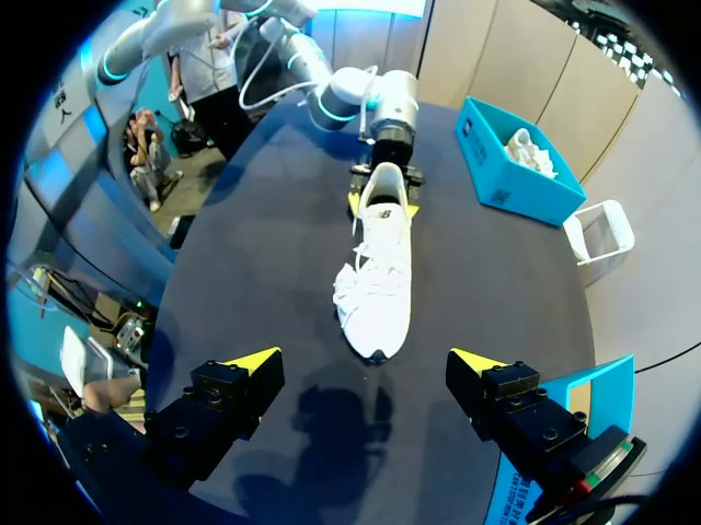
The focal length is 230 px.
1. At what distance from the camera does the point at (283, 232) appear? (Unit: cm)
40.2 centimeters.
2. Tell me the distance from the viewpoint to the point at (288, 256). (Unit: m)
0.381 meters.
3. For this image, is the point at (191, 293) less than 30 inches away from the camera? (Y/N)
Y.
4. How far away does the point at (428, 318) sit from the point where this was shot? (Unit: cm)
35.2 centimeters.
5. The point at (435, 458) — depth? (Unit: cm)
24.9 centimeters.
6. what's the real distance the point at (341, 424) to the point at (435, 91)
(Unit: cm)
229.8 centimeters.
